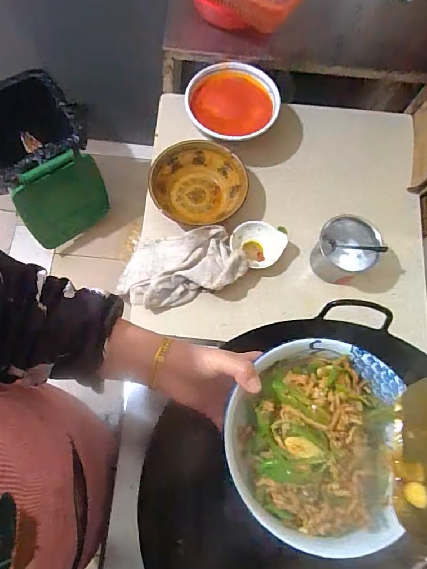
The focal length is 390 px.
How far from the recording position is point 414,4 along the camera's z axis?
1235 mm

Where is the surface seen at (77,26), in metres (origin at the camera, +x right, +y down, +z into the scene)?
(-0.419, -0.764, 1.199)

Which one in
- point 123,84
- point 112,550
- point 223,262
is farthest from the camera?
point 123,84

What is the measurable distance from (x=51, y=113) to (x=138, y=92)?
1.121ft

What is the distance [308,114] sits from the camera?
95.5 cm

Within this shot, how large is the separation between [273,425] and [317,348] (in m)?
0.093

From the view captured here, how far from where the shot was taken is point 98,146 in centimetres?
166.3

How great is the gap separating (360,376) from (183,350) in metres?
0.185

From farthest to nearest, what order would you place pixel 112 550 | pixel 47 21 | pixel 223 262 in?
pixel 47 21 > pixel 112 550 > pixel 223 262

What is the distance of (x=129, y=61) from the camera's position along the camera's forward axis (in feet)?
4.320

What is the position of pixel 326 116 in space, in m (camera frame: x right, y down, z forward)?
(0.240, -0.367, 0.952)

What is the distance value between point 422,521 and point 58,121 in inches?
54.80

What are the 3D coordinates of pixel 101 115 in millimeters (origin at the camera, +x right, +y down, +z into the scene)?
(-446, -645, 1529)

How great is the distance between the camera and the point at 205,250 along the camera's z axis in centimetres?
78.8

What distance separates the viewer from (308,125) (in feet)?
3.127

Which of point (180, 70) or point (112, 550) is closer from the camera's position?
point (180, 70)

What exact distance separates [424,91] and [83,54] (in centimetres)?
100.6

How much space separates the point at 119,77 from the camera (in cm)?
137.7

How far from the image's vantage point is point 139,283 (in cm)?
78.6

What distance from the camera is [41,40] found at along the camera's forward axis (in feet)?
4.137

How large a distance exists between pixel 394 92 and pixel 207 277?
0.558 m

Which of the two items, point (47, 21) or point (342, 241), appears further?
point (47, 21)

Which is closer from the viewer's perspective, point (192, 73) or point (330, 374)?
point (330, 374)
